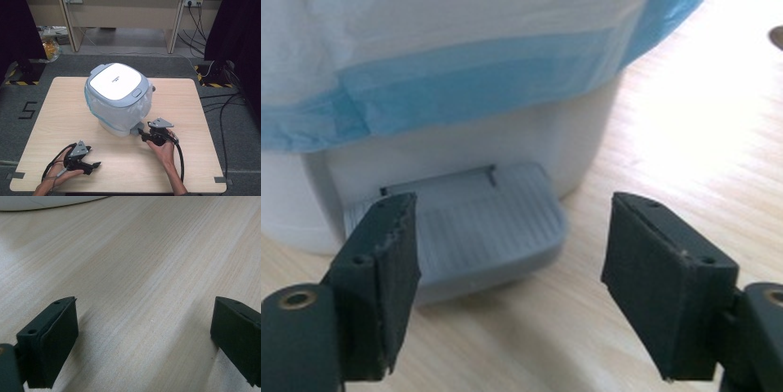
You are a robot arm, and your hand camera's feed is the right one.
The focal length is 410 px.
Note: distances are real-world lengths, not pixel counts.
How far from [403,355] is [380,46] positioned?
9.8 centimetres

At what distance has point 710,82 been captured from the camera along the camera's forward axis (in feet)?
0.809

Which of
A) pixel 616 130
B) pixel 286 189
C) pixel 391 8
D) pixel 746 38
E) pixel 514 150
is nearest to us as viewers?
pixel 391 8

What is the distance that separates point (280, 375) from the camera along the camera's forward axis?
0.157 feet

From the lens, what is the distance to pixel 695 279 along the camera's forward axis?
0.074 meters

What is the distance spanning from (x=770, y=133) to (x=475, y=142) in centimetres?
16.5

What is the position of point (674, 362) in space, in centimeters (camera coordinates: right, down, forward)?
(2.8, 3.1, 7.9)

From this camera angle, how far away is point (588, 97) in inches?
5.22

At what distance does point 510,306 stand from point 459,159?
0.055m

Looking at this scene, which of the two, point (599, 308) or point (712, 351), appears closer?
point (712, 351)

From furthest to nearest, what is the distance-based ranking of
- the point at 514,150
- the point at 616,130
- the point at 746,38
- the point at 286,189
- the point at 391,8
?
the point at 746,38, the point at 616,130, the point at 514,150, the point at 286,189, the point at 391,8

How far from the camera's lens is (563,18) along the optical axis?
8.3 cm

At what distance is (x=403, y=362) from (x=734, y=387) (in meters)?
0.096

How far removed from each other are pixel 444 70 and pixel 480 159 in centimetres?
5.5

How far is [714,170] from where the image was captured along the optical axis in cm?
19.9

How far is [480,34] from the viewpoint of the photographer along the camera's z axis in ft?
0.268

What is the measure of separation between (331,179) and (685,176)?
0.498 feet

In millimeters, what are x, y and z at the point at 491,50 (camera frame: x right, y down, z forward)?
(-7, -31, 86)

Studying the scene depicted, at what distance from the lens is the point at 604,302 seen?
5.90 inches

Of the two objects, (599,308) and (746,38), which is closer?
(599,308)

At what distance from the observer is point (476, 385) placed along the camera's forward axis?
5.00 inches

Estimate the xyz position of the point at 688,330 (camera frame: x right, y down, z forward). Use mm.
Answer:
(29, 24, 77)
